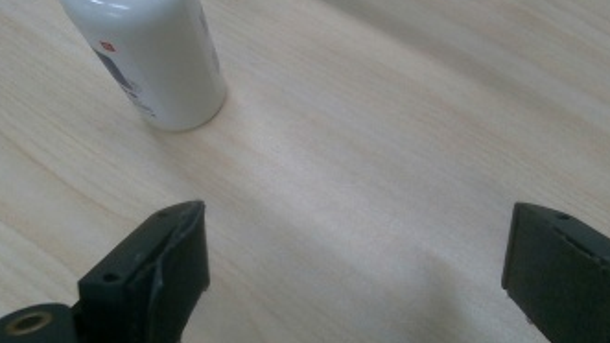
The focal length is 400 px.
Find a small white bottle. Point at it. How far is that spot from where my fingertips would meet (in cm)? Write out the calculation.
Where the fingertips would meet: at (349, 218), depth ≈ 11.2 cm
Small white bottle: at (135, 13), depth ≈ 8.9 cm
Forward = object depth - fingertip depth = 8.9 - 11.2 = -2.3 cm
Right of the fingertips ≈ -5.0 cm
Down from the fingertips ≈ -4.7 cm
Straight-line distance = √(forward² + right² + down²) = √((-2.3)² + (-5.0)² + (-4.7)²) = 7.2 cm
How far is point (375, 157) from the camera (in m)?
0.13
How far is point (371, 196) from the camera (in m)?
0.13
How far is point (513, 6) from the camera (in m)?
0.16
